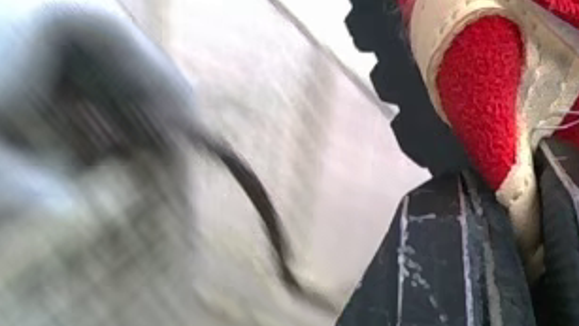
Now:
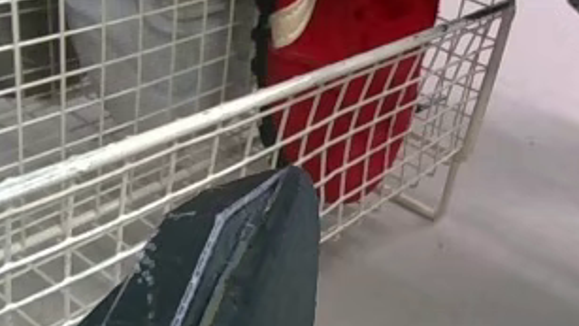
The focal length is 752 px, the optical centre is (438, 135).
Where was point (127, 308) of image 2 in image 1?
on the gripper
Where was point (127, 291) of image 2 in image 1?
on the gripper
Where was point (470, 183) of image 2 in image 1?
out of view
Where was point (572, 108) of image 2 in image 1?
hidden
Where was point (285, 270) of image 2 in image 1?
on the gripper
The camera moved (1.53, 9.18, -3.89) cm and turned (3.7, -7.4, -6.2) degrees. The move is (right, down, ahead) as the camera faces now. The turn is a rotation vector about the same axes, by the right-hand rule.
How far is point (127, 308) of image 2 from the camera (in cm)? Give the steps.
Match in image 1: it moves with the camera, so can't triangulate
Estimated depth: about 6.3 cm
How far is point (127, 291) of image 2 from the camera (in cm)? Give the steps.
Match in image 1: it moves with the camera, so can't triangulate
Estimated depth: about 6.5 cm
